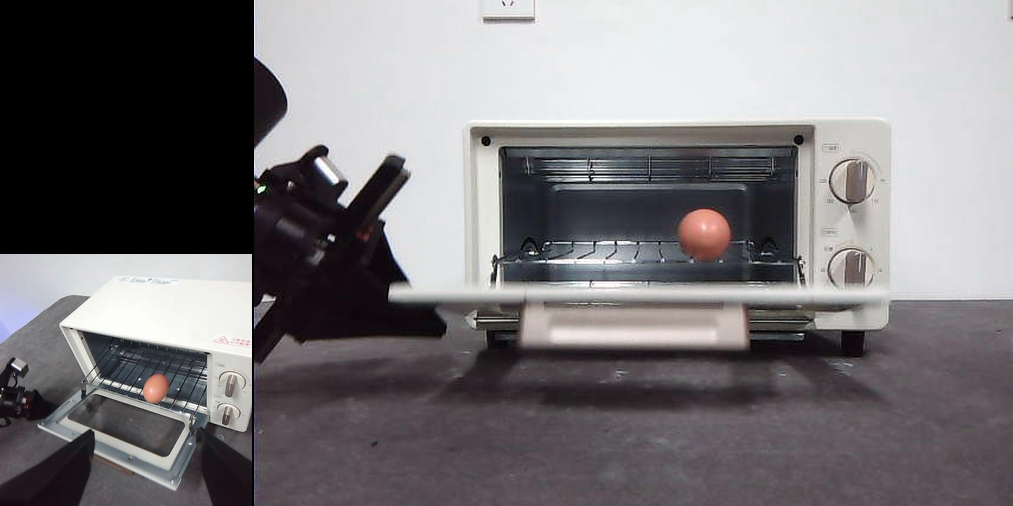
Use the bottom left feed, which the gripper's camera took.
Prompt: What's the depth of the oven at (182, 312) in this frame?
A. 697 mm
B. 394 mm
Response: B.

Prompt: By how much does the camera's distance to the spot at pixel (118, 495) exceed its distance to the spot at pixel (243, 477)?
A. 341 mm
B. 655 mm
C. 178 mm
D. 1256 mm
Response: A.

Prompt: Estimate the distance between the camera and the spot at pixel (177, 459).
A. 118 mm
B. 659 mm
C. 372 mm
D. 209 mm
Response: C.

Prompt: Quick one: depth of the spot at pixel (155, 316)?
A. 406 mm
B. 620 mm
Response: A.

